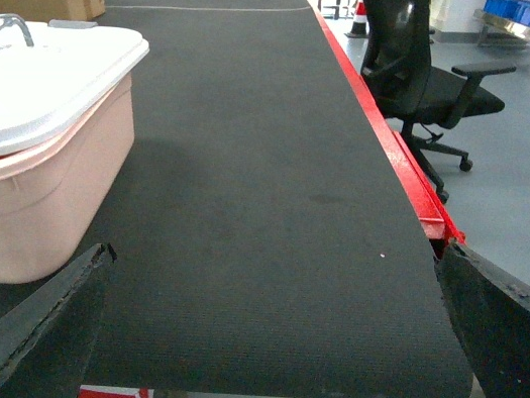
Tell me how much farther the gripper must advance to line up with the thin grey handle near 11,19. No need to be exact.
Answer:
0.37 m.
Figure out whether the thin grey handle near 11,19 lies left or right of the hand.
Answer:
Left.
